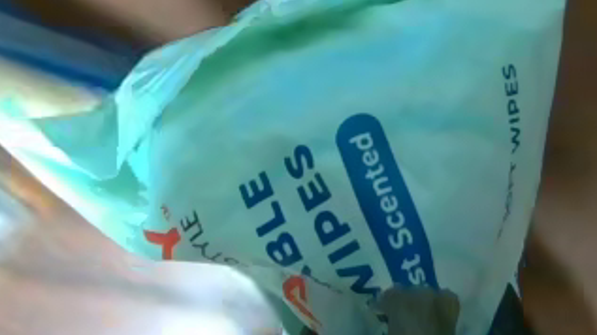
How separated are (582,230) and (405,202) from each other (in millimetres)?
53

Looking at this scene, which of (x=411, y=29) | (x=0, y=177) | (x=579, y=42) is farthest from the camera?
(x=0, y=177)

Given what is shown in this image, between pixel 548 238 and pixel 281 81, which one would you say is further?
pixel 548 238

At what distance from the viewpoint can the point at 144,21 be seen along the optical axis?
116mm

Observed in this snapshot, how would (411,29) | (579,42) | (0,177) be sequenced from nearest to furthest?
(411,29) < (579,42) < (0,177)

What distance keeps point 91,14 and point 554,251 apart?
9.7 cm

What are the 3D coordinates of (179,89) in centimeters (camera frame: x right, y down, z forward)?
(-1.6, -1.1, 8.7)

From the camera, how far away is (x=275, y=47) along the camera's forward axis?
3.31 inches

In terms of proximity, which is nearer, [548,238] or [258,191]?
[258,191]

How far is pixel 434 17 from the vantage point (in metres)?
0.080

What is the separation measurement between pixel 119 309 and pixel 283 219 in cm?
6.2

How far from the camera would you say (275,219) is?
0.082 meters

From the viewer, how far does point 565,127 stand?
4.22 inches

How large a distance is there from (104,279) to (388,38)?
0.079 metres

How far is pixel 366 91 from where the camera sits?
3.14 inches

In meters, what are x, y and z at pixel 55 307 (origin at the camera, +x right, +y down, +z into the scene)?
(-0.047, 0.027, 0.132)

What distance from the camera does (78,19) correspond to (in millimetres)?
118

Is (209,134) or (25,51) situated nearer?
(209,134)

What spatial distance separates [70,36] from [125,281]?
4.8 centimetres

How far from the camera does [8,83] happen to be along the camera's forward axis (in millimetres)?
122

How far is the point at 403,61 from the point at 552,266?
59 millimetres

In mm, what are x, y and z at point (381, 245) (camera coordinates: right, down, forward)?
(11, 10, 78)

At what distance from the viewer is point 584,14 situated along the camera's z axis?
0.102 meters
